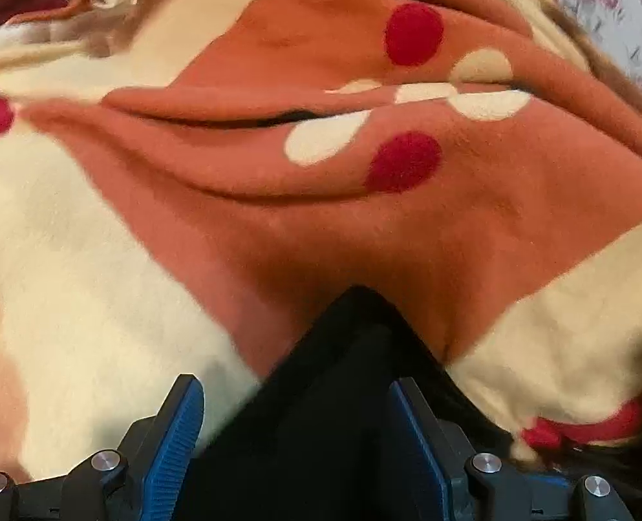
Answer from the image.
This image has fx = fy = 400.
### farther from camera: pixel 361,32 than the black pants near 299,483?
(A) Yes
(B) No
A

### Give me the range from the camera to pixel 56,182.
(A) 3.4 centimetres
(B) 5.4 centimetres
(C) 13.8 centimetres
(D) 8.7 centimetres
C

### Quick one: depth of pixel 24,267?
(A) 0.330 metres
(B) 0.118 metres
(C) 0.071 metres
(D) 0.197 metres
B

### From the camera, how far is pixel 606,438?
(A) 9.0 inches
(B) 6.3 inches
B

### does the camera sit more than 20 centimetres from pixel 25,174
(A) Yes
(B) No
B

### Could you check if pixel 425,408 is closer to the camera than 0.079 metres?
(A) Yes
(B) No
B

